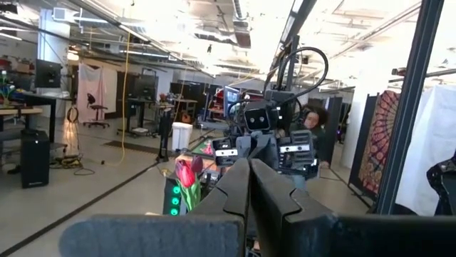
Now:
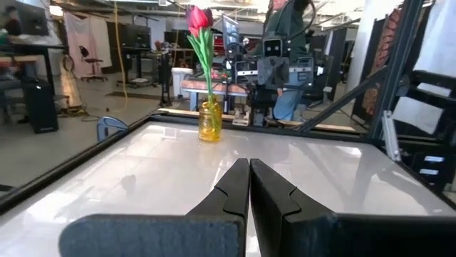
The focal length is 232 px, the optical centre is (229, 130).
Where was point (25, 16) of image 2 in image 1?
[41, 70]
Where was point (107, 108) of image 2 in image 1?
[102, 160]
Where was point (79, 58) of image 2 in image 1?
[85, 104]
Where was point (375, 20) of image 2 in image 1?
[368, 95]
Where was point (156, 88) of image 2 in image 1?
[155, 138]
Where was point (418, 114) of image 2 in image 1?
[417, 201]
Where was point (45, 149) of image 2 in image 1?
[29, 208]
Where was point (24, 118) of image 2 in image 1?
[15, 168]
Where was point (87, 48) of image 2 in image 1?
[95, 96]
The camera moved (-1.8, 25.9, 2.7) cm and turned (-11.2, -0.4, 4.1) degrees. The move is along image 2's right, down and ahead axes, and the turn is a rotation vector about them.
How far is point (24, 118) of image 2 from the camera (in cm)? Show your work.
In image 1: (15, 168)
Lens distortion: small
Without the rotation = (15, 168) rotated by (11.2, 0.4, -4.1) degrees = (24, 137)
Parallax in y = 137 - 118 = 19 px
Pixels from centre = 137 - 130 = 7 px
Depth = (focal length · move down - pixels from centre · move ahead) / parallax = (232 · 25.9 - 7 · 2.7) / 19 = (6008.8 - 18.9) / 19 = 5989.9 / 19 = 315.3 cm
